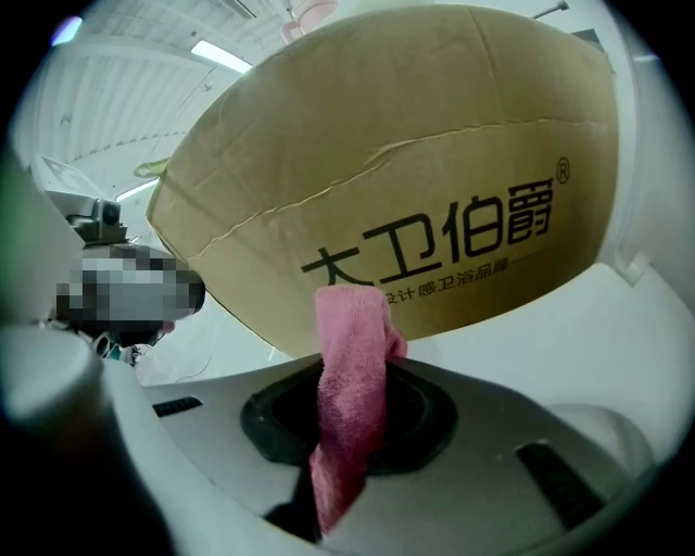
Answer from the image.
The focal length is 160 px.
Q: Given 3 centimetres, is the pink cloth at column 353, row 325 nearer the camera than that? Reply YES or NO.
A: NO
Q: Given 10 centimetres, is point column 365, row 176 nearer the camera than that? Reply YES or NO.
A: NO
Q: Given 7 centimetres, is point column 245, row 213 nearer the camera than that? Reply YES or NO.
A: NO
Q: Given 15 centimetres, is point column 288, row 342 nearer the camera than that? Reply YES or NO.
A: NO
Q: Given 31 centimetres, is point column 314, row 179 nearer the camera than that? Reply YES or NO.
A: YES
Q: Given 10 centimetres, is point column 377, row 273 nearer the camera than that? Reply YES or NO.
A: NO
